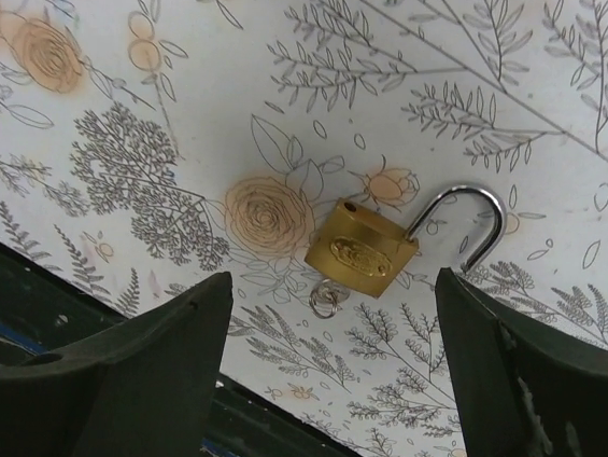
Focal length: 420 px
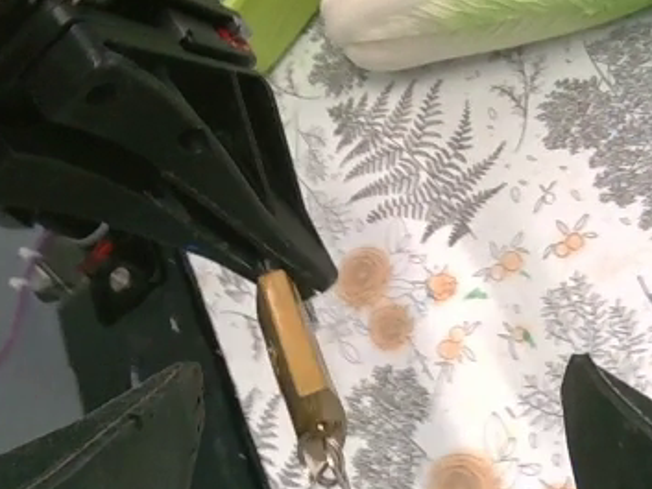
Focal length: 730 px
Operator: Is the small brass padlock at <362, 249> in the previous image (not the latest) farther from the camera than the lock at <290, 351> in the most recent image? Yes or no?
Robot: no
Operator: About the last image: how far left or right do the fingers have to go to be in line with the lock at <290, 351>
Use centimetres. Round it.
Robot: left: 3 cm
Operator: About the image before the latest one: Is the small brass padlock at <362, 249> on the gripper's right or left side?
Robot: right
